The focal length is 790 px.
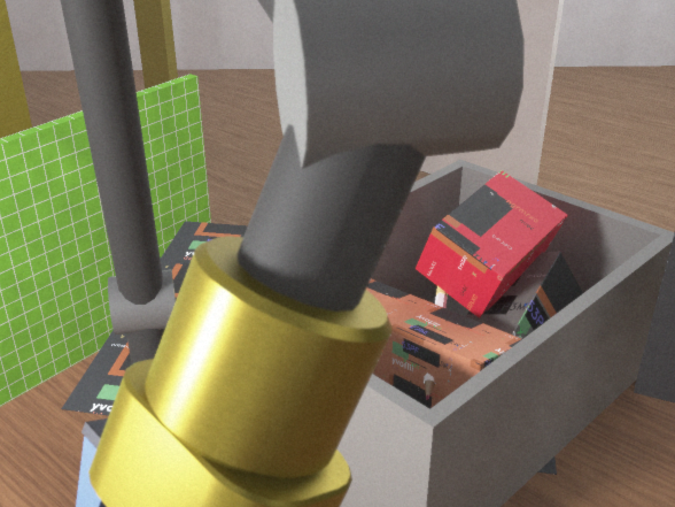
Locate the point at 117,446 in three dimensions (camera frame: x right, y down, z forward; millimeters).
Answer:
(-72, 64, 254)

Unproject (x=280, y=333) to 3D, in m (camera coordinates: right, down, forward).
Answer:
(-0.016, 0.022, 0.219)

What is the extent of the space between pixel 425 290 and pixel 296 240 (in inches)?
29.89

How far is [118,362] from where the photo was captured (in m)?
0.884

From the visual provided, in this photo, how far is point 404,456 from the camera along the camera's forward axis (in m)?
0.596

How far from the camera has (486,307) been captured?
0.765m

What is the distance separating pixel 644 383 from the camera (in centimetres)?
68.0

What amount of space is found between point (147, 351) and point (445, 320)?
0.282 m

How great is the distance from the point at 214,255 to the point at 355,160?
0.174 ft

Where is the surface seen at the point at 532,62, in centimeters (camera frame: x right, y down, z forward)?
(64.1, -63.1, 267.8)

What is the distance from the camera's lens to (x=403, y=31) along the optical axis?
0.207 m

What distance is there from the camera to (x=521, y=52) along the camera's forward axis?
21.3 cm

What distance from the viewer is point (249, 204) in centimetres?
293.2

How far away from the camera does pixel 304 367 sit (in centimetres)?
22.3

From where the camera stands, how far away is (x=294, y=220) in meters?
0.226

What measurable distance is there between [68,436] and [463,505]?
399 millimetres

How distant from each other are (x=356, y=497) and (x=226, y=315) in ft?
1.591
